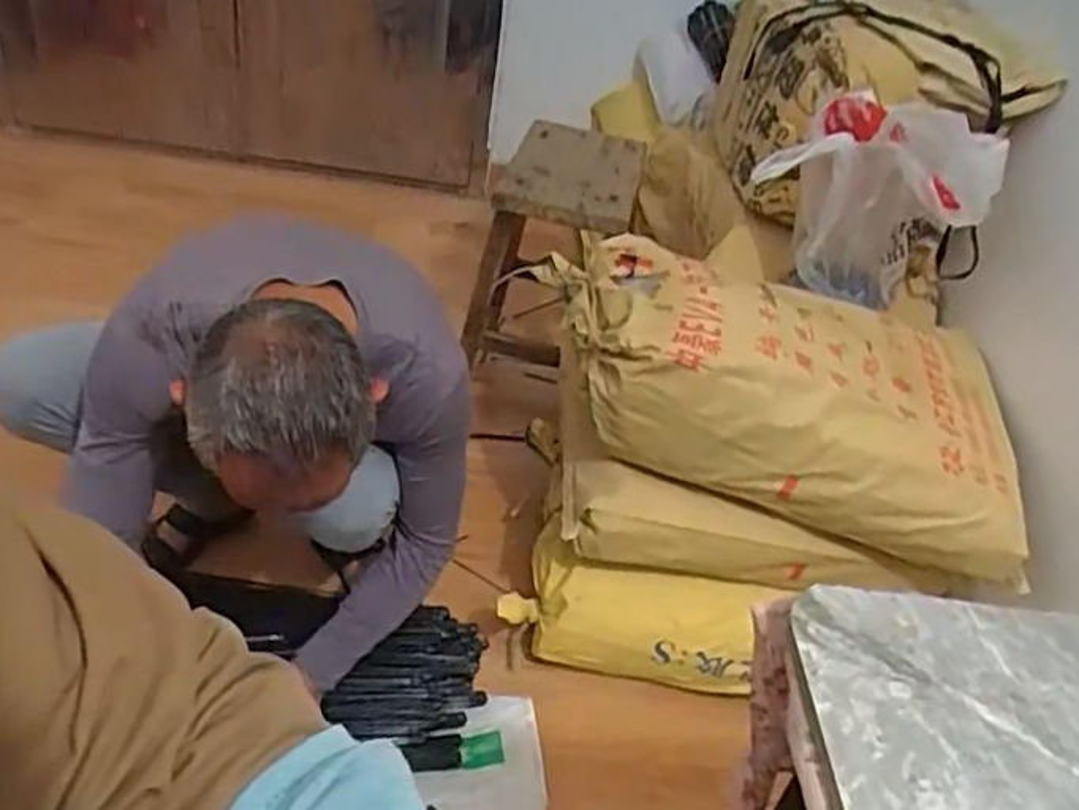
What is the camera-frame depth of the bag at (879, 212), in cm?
131.0
